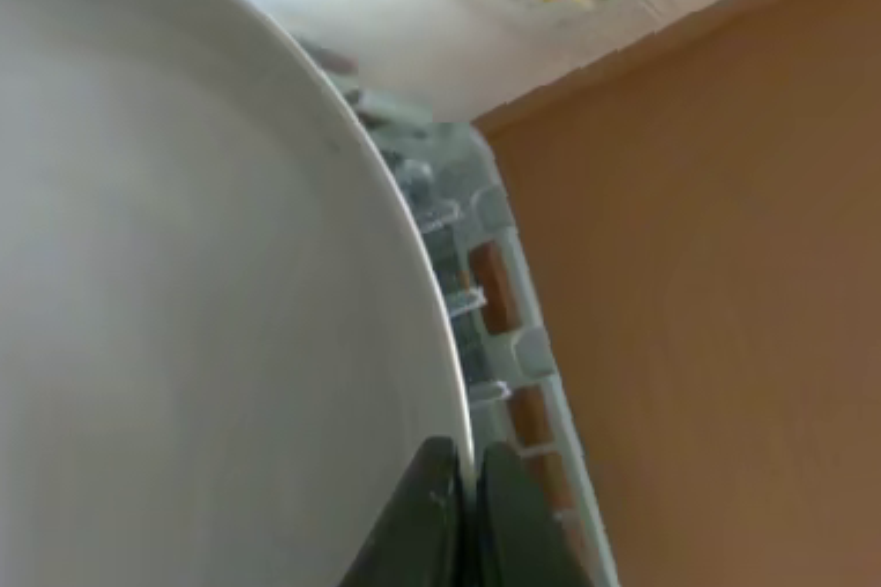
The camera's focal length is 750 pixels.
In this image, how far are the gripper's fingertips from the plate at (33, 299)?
About 9.8 cm
